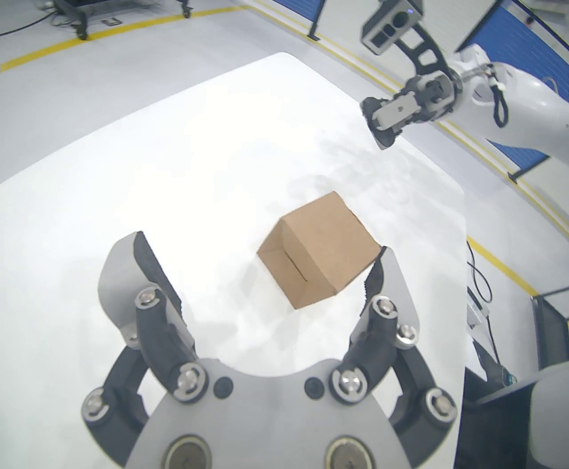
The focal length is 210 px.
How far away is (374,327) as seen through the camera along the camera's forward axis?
0.253ft

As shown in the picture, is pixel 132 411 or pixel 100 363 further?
pixel 100 363

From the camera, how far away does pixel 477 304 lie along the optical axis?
112.3cm

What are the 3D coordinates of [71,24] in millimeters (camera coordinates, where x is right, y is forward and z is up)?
(-1361, 1224, 1457)

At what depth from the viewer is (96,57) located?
1199mm

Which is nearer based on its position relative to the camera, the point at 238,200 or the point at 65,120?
the point at 238,200

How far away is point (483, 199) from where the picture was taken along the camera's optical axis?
72.87 inches

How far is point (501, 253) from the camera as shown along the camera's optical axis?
152.9cm

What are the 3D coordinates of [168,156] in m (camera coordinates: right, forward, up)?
(-0.134, 0.272, 0.106)

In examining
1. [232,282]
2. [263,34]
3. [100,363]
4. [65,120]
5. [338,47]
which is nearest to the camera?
[100,363]

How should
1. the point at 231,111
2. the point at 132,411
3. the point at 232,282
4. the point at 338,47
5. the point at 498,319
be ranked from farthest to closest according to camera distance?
the point at 338,47 > the point at 498,319 > the point at 231,111 > the point at 232,282 > the point at 132,411

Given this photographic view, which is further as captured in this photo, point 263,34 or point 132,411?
point 263,34

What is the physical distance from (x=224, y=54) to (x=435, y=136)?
223.3cm

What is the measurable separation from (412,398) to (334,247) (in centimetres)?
13.4

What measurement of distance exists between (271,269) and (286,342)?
0.077 metres

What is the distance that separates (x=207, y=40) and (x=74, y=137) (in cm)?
143.5

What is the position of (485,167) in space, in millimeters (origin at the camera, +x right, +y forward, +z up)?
(2405, 2240, 804)

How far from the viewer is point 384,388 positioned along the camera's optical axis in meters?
0.231

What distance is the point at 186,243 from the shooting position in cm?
22.9

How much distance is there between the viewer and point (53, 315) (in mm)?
160

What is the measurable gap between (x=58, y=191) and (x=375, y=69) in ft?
10.314

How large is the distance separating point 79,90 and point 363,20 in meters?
2.643

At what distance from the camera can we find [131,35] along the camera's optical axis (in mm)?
1405
